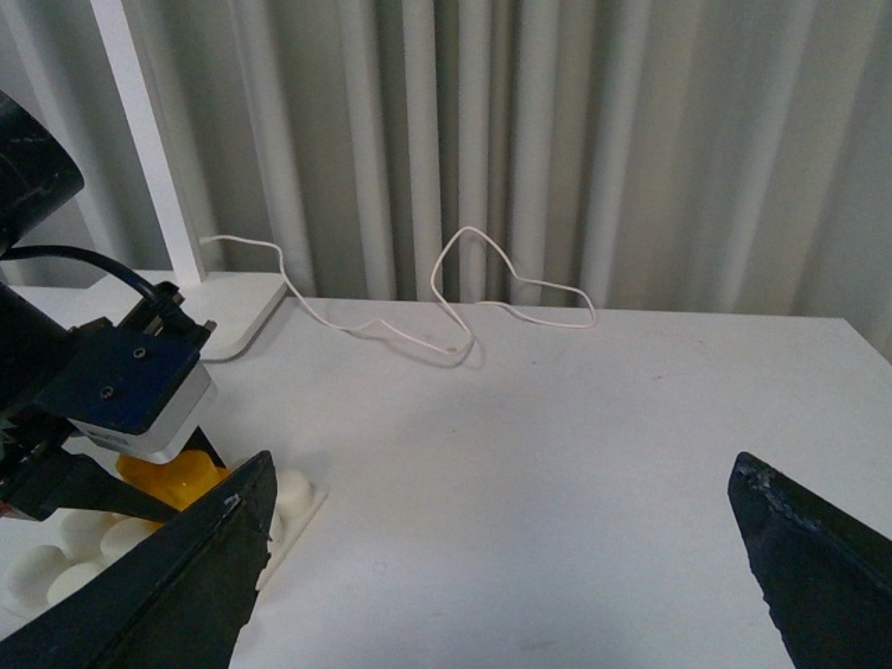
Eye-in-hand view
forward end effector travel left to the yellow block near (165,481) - 12.7 centimetres
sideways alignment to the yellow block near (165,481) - left: 14.9 centimetres
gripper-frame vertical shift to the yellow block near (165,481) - down: 12.9 centimetres
